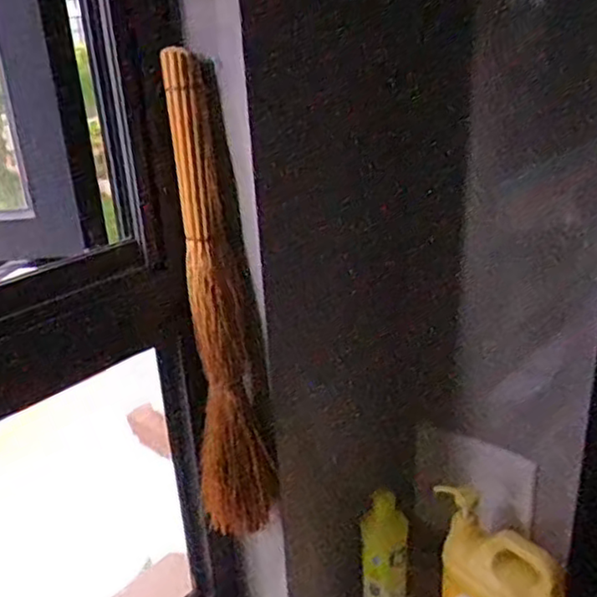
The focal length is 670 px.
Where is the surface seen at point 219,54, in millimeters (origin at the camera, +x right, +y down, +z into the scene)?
(-70, -217, 591)

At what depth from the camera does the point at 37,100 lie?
2.014 feet

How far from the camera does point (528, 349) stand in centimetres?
77.7

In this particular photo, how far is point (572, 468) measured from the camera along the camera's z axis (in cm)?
81.7

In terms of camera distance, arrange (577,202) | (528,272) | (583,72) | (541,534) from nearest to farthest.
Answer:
1. (583,72)
2. (577,202)
3. (528,272)
4. (541,534)

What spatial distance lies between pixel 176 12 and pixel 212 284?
0.25m

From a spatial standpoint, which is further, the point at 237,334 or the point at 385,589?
the point at 385,589

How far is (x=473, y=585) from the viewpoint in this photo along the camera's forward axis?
0.81 meters

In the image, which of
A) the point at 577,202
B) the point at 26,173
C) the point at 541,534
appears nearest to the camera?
the point at 577,202

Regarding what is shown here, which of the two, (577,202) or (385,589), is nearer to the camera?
(577,202)

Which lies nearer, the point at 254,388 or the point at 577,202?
the point at 577,202

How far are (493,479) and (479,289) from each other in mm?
280

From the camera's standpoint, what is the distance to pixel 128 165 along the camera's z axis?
63.1 cm

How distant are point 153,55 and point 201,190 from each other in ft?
0.42

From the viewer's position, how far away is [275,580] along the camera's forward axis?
0.81m

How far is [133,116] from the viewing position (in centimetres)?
61.3

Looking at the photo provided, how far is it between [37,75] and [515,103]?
1.417 feet

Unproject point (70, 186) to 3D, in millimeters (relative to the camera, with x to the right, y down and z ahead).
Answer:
(-222, -109, 648)

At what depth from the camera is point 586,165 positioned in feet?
1.75

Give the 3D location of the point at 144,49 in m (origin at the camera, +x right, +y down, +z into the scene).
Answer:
(-0.139, -0.224, 0.598)

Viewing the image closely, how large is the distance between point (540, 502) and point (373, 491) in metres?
0.21

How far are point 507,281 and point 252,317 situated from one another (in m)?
0.29

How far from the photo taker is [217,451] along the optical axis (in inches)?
27.80
